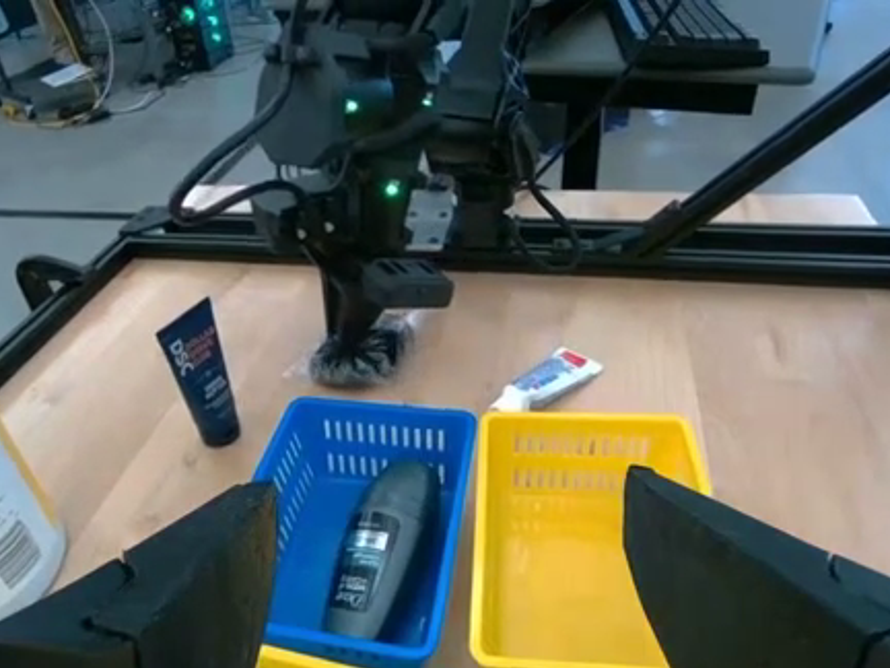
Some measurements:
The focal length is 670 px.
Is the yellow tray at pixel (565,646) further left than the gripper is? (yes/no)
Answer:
No
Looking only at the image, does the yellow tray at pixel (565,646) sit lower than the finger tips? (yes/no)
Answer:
Yes
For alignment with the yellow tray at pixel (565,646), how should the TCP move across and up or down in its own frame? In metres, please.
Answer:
right: 0.079, down: 0.181
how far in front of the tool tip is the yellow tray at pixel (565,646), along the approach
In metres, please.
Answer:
0.167
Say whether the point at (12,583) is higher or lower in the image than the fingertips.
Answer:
Lower
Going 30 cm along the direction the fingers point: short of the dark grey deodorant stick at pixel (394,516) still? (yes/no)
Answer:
No
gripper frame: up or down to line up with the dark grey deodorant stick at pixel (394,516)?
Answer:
down
